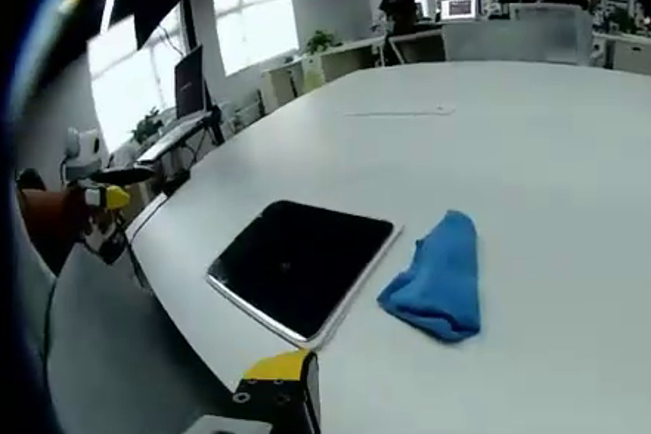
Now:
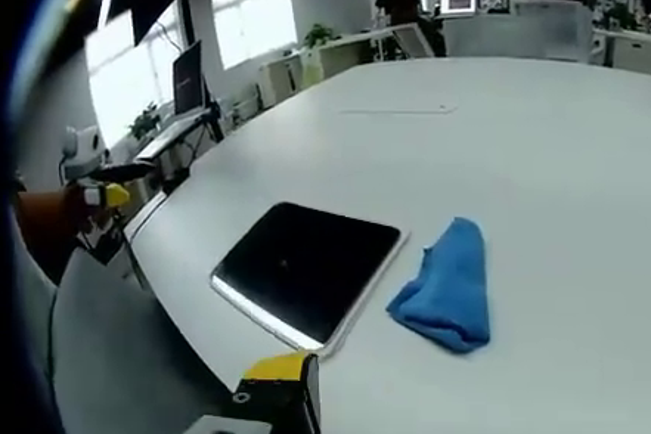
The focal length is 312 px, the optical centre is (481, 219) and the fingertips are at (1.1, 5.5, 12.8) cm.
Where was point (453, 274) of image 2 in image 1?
[445, 266]
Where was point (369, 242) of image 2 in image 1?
[363, 237]
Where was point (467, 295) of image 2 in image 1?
[458, 287]
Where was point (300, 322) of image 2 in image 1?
[293, 315]
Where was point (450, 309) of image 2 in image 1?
[441, 299]
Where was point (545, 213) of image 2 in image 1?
[540, 208]
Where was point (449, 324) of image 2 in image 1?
[439, 313]
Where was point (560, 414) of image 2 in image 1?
[554, 409]
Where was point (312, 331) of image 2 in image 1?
[303, 323]
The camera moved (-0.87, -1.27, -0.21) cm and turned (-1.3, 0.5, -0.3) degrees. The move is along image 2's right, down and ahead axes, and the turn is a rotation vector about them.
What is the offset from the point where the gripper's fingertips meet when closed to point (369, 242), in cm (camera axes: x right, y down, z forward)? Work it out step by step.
In image 1: (363, 237)
Lens distortion: small
With the camera's turn undone = (363, 237) rotated by (1.3, -0.5, 0.3) degrees = (360, 229)
Parallax in y = 229 - 242 = -13 px
Pixels from centre = 229 - 219 = 10 px
Depth = (focal length * move down - pixels from centre * move ahead) / parallax = (312 * (-1.27) - 10 * (-0.21)) / (-13) = (-396.24 - (-2.1)) / (-13) = -394.14 / (-13) = 30.3 cm
Right of the camera ≈ -11.4 cm
Down from the camera ≈ 2.4 cm
Offset = (right, down, depth) - fingertips = (-11.4, 2.4, 30.3) - (1.1, 5.5, 12.8) = (-12.5, -3.1, 17.5) cm
Between the fingers? no
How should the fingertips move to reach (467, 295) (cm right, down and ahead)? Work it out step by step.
In image 1: (458, 287)
Lens distortion: too large to triangulate
Depth by eye ≈ 23.3 cm
Right of the camera = (x - centre x) * depth / focal length = (467 - 481) * 23.3 / 312 = -1.0 cm
Down from the camera = (y - centre y) * depth / focal length = (295 - 219) * 23.3 / 312 = 5.7 cm
Offset = (right, down, depth) - fingertips = (-1.0, 5.7, 23.3) - (1.1, 5.5, 12.8) = (-2.1, 0.2, 10.5) cm
Between the fingers? no
